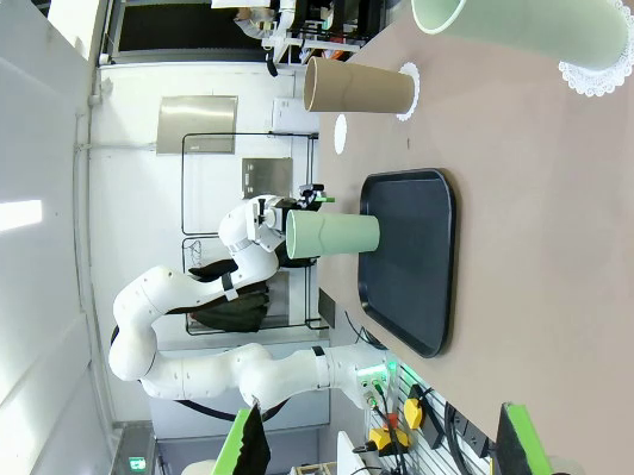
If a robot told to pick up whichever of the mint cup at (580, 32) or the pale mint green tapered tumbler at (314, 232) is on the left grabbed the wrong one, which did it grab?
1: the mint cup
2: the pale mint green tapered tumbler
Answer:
1: the mint cup
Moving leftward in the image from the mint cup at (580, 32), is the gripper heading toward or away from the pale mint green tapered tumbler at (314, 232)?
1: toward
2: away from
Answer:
1: toward
